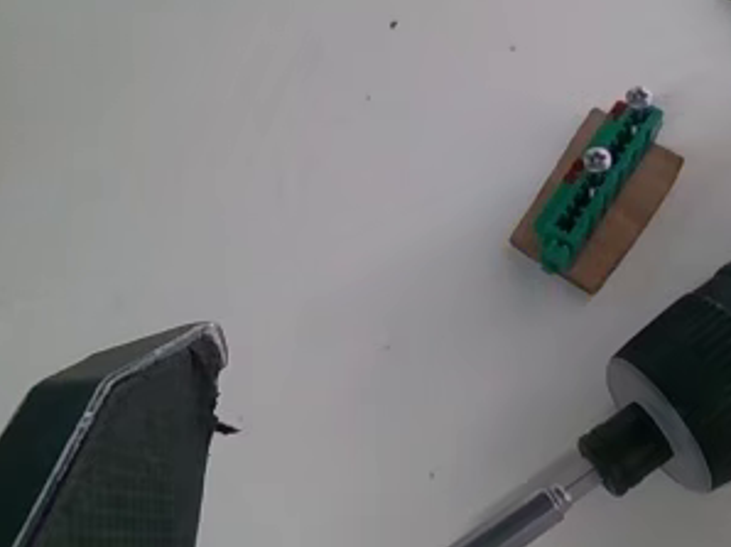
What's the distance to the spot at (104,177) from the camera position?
10.2 inches
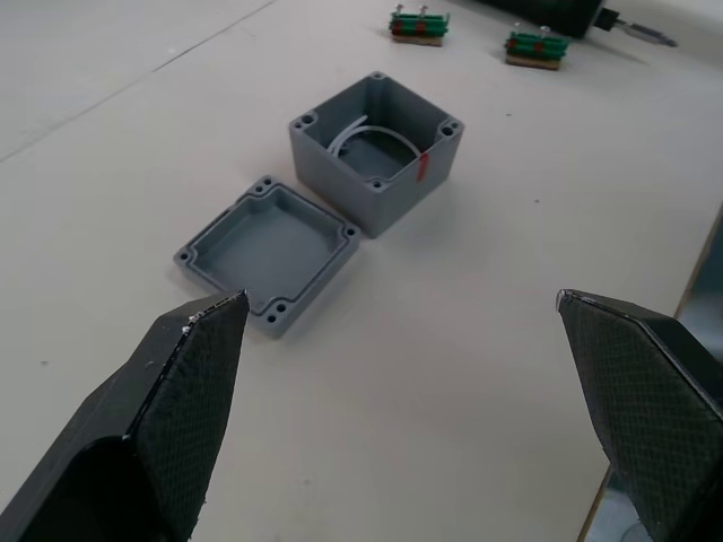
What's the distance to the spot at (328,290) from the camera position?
10.0 inches
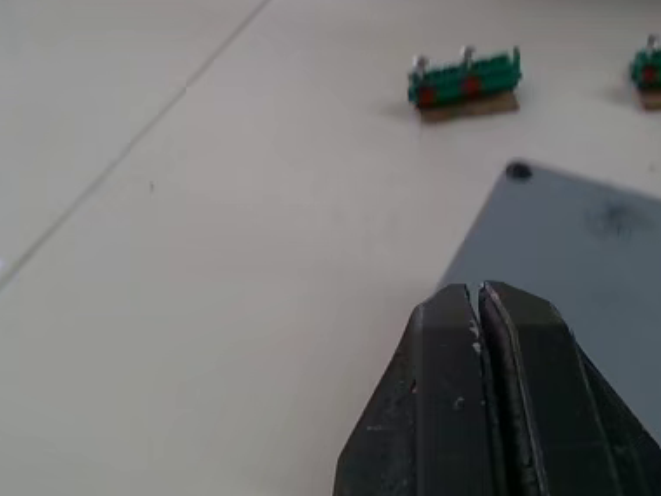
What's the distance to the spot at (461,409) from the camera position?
2.6 inches
